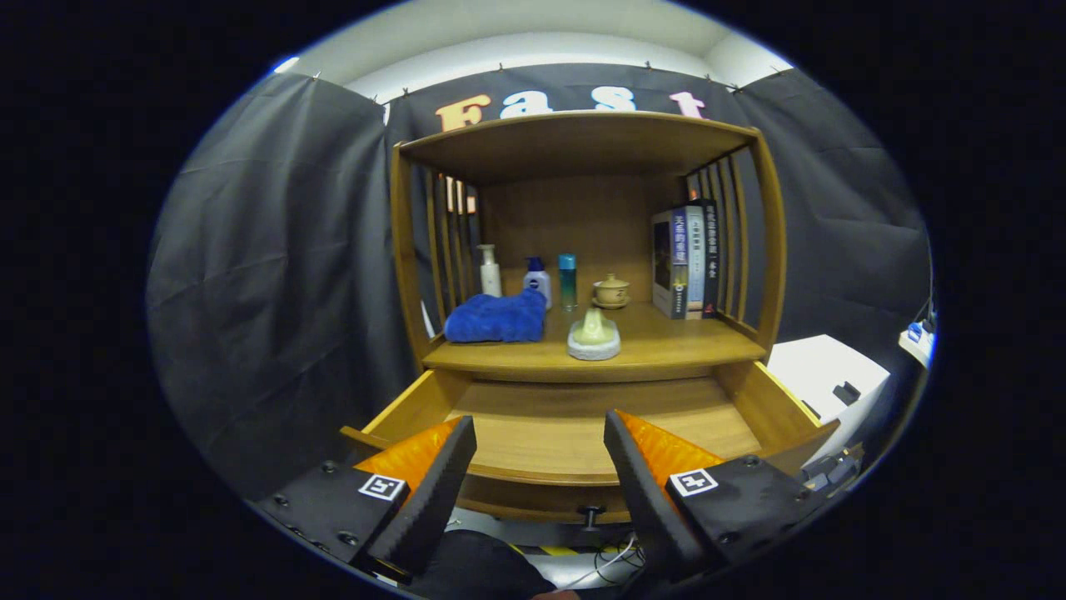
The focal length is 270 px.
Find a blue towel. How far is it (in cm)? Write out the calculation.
Position in the image: (490, 319)
Opposite edges: (449, 316), (544, 315)
Apparent span = √((544 − 449)² + (316 − 315)²) = 95 px
Actual span ≈ 16.5 cm
Distance from the camera = focal length × actual span ÷ apparent span = 270 × 16.5 ÷ 95 = 46.9 cm
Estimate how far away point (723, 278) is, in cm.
46.0
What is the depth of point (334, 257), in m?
0.807
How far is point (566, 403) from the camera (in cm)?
46.9
